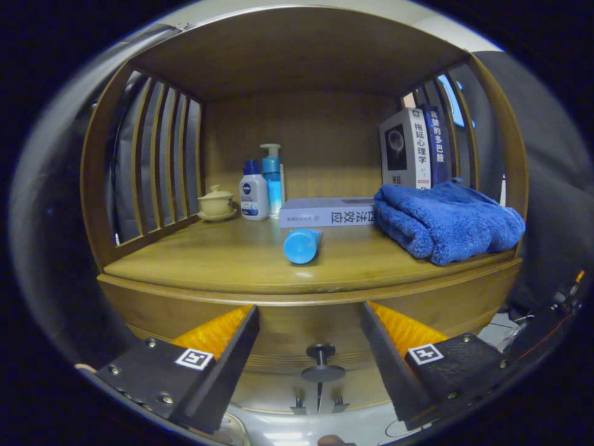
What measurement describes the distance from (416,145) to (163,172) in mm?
460

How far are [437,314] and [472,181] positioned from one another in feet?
0.806

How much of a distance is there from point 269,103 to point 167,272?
49.1 cm

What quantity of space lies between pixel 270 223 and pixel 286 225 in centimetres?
5.0

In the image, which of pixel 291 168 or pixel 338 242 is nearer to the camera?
pixel 338 242

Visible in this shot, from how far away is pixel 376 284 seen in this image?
0.487 feet

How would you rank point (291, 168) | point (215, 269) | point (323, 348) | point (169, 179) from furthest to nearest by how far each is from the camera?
point (291, 168) > point (169, 179) > point (215, 269) > point (323, 348)

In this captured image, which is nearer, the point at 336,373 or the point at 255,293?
the point at 336,373

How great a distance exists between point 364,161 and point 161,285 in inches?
19.47

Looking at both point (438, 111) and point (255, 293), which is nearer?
point (255, 293)

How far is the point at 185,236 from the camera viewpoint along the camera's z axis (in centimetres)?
31.5

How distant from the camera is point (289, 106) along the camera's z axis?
1.428 ft

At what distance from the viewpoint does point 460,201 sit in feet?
0.688

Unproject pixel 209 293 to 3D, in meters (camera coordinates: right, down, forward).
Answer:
(-0.076, 0.068, 0.153)

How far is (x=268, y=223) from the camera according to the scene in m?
0.374

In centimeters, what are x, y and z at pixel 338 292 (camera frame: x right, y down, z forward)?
(3.3, 6.3, 14.9)

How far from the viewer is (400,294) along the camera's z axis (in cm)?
13.5

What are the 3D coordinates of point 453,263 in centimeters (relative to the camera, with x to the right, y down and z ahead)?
(15.1, 4.4, 14.9)

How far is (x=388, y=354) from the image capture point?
0.070 metres

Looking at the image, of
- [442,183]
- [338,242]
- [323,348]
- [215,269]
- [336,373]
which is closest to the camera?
[336,373]

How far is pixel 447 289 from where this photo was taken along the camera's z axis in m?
0.132

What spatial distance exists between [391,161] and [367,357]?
1.385 ft

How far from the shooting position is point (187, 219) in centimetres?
39.6
